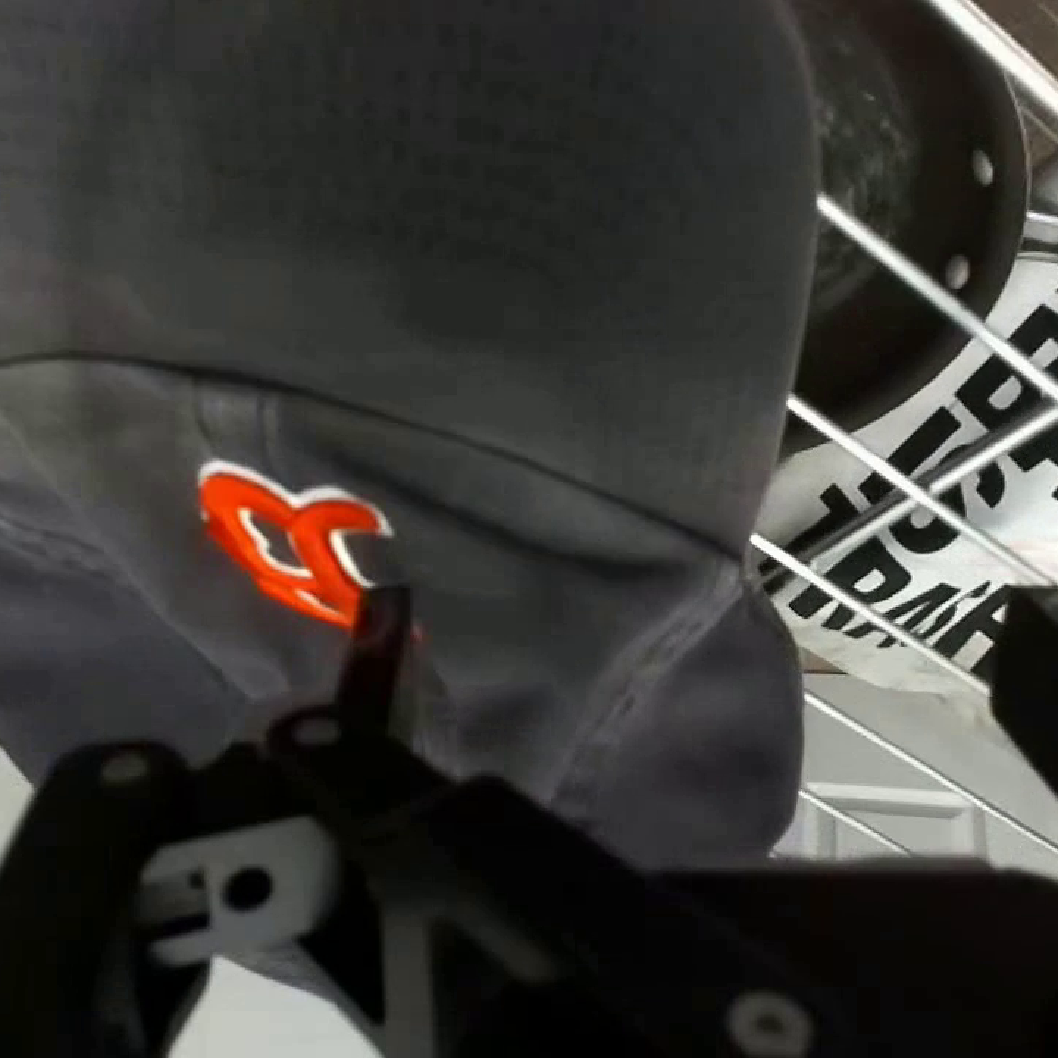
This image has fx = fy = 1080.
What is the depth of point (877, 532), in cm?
52.9
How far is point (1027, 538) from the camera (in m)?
0.52
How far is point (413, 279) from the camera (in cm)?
14.6
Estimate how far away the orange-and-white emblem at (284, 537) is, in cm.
17.5
